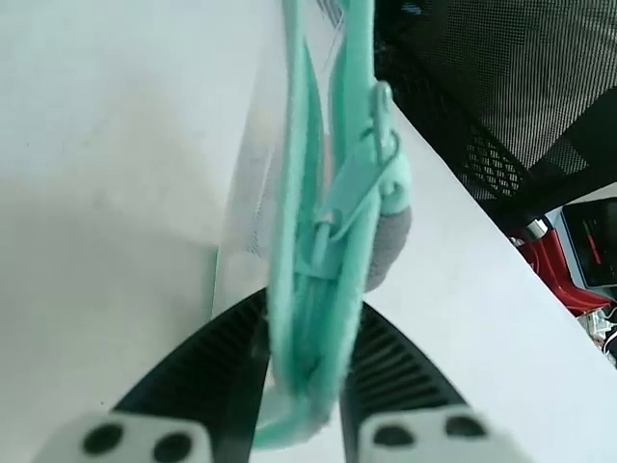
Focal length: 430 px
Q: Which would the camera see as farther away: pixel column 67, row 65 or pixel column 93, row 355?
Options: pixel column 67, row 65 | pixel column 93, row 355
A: pixel column 67, row 65
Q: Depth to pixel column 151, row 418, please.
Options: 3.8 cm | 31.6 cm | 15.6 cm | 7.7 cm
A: 7.7 cm
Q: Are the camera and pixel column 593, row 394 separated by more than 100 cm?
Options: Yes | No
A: No
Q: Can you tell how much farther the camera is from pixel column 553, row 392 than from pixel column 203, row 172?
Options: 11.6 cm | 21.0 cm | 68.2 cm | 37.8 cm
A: 11.6 cm
